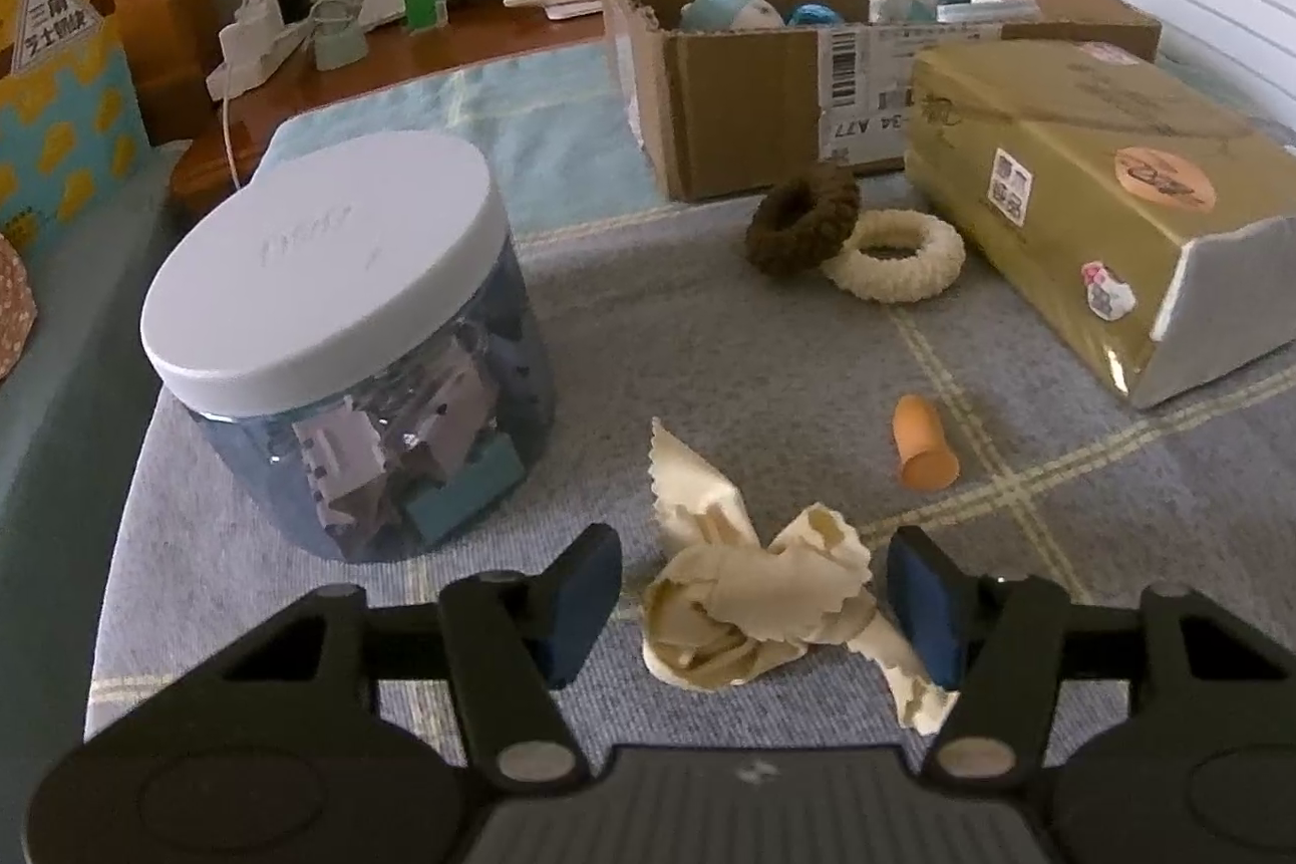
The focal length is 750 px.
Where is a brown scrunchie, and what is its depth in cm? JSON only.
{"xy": [805, 217], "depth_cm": 22.4}
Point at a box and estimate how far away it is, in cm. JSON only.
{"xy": [1174, 244], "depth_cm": 15.6}
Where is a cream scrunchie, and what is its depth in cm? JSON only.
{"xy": [917, 276], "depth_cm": 22.3}
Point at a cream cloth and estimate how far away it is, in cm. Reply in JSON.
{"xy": [733, 607], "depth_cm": 12.7}
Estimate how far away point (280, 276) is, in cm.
13.9
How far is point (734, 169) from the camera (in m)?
0.270
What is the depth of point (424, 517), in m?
0.166
